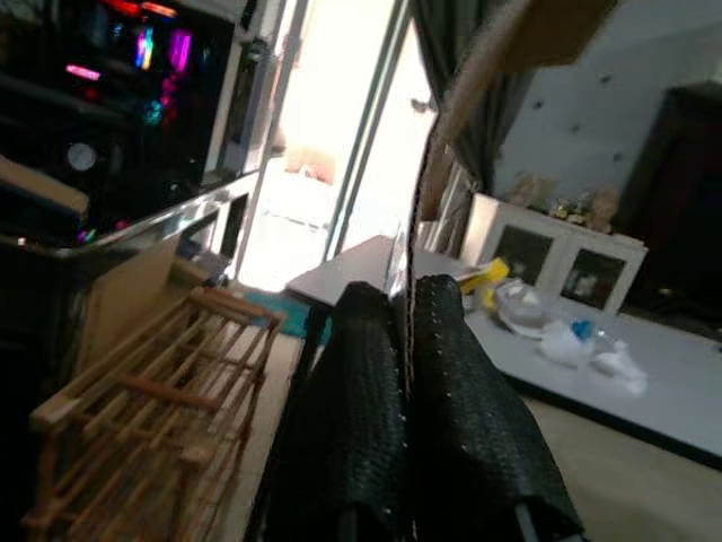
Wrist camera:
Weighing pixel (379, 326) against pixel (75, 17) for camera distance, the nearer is pixel (379, 326).
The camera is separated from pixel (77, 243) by 0.625 meters.
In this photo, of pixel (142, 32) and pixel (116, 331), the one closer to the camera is pixel (116, 331).
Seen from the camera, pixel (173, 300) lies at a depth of 1.083 meters.
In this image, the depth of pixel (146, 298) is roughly 0.957 meters.
